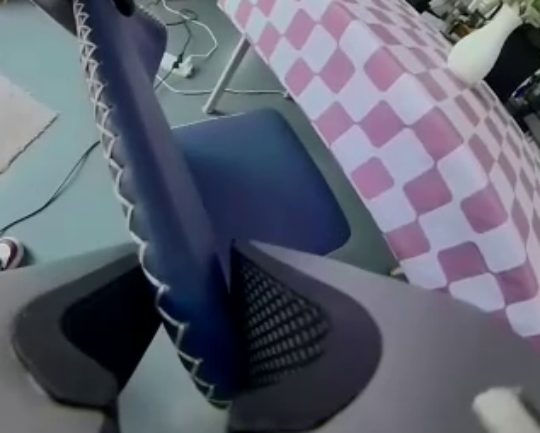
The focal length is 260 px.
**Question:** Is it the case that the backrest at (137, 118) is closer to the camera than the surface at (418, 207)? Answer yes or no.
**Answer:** Yes.

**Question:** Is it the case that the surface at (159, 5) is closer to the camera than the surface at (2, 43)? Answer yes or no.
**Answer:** No.

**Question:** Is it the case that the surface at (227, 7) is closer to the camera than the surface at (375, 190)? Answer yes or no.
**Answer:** No.

